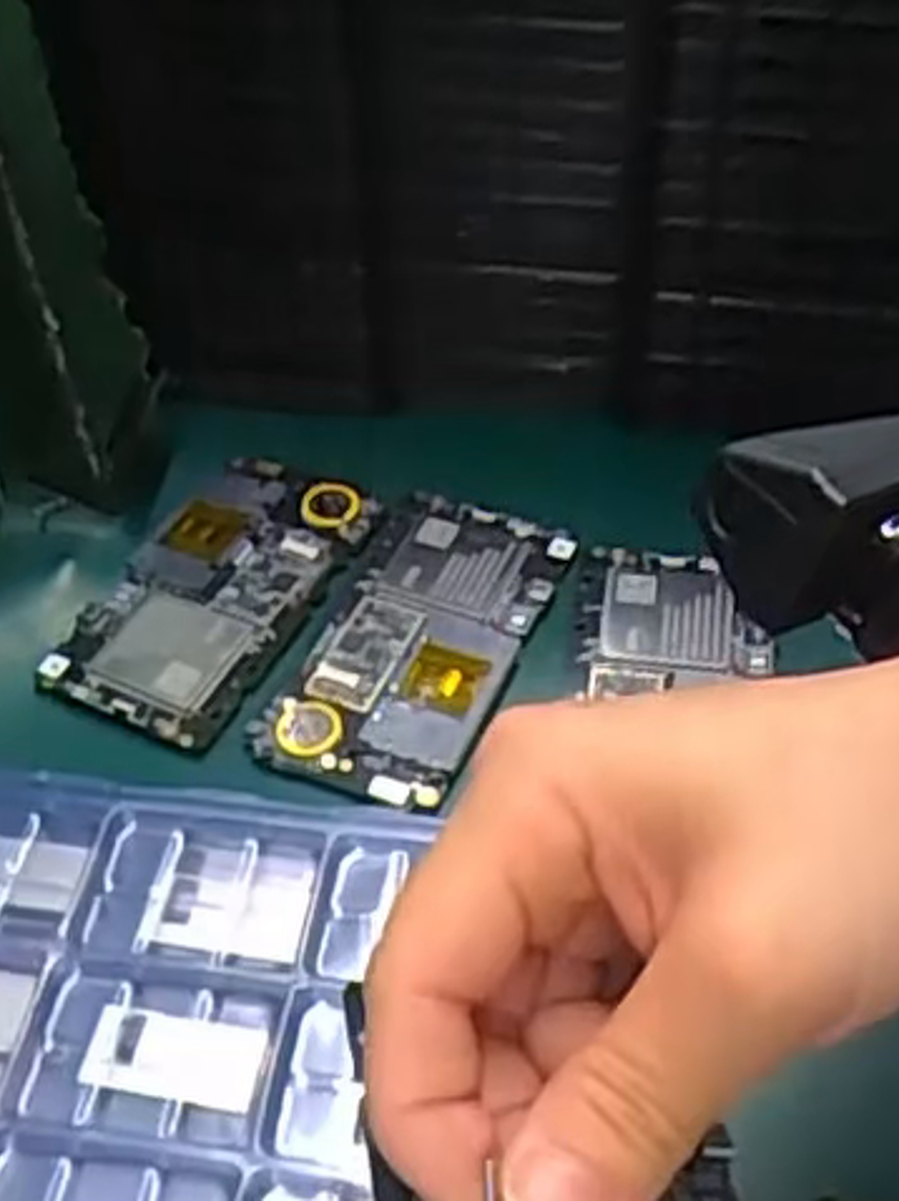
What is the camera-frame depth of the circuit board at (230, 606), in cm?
48.5
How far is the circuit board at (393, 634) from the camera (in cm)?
46.9
